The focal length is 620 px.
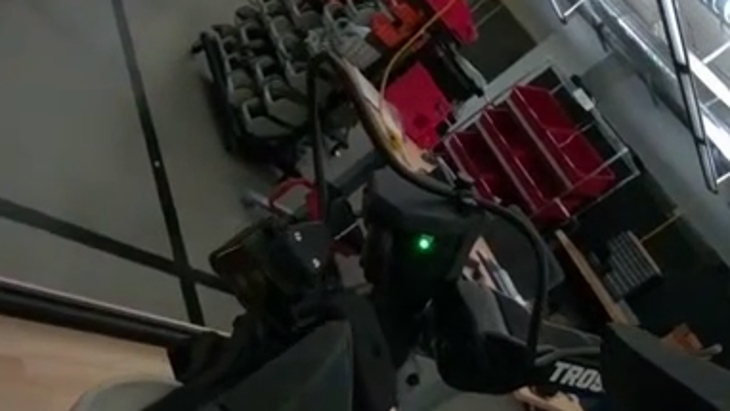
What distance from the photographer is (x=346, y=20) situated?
331.6 cm

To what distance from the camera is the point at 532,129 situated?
5728mm

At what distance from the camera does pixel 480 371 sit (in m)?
0.406

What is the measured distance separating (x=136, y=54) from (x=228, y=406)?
3.558 m

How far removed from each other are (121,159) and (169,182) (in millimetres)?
238

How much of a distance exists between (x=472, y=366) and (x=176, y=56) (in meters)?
3.651

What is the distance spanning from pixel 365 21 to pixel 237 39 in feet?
3.111

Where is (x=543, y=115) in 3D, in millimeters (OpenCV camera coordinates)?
(1678, -837, 5723)

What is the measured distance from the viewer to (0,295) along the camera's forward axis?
54.0 cm

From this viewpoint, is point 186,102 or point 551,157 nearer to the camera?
point 186,102

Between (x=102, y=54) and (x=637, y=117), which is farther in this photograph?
(x=637, y=117)

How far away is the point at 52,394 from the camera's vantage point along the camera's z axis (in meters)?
0.525

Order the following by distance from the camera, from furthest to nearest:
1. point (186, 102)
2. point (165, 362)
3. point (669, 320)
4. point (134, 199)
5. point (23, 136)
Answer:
point (669, 320) > point (186, 102) > point (134, 199) > point (23, 136) > point (165, 362)

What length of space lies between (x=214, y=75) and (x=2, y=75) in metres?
1.523

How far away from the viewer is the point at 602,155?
5529 mm

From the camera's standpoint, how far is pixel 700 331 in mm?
4870

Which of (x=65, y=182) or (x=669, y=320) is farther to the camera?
(x=669, y=320)

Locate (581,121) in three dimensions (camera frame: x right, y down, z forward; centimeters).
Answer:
(201.1, -77.7, 562.2)

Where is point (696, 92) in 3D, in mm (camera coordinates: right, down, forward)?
(2673, -913, 4814)

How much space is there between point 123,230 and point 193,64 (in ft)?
5.967

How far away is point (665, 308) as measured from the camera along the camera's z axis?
5.059 metres

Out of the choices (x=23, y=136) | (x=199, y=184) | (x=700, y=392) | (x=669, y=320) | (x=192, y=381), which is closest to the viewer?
(x=700, y=392)

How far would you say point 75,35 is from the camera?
2.970 meters
